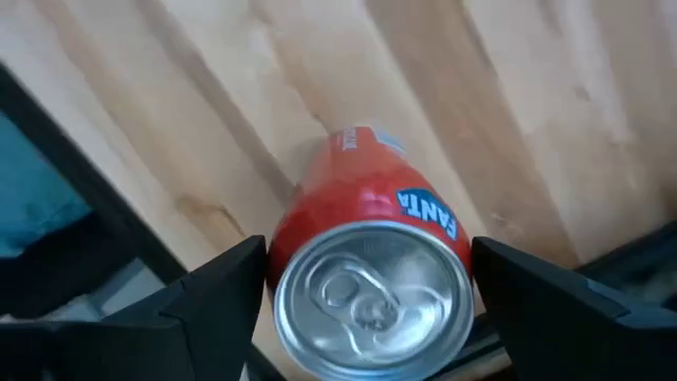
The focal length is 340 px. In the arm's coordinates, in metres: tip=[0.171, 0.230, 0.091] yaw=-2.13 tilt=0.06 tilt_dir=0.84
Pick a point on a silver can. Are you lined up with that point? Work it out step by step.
Silver can: pixel (374, 311)
Going straight down, the gripper lands at: (378, 249)
Gap right in the picture ≈ -0.001 m
Gap up in the picture ≈ -0.006 m
Picture right, in the arm's axes = (cos(yaw), sin(yaw)) = (cos(-2.13), sin(-2.13)) = (-0.531, -0.848)
Picture up, in the arm's axes = (-sin(yaw), cos(yaw)) = (0.848, -0.531)
Move = gap right × picture right + gap up × picture up = -0.001 × (-0.531, -0.848) + (-0.006) × (0.848, -0.531) = (-0.005, 0.004) m
Goal = tip + move = (0.171, 0.230) + (-0.005, 0.004) = (0.166, 0.234) m
Distance to move = √((-0.005)² + 0.004²) = 0.006 m
Lined up (within 0.02 m)? 0.006 < 0.02, so yes
